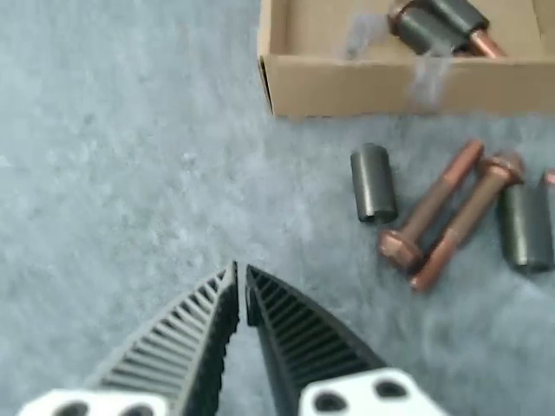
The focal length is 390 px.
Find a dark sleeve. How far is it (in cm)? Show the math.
Location: (373, 183)
Edges: (367, 143), (378, 222)
Apparent size = √((378 - 367)² + (222 - 143)²) = 80 px
Real size ≈ 3.7 cm
Distance = focal length × real size / apparent size = 390 × 3.7 / 80 = 18.0 cm
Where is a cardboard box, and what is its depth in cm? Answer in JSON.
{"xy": [389, 85], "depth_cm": 18.8}
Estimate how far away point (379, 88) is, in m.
0.190
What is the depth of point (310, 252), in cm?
17.6
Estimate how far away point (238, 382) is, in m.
0.165
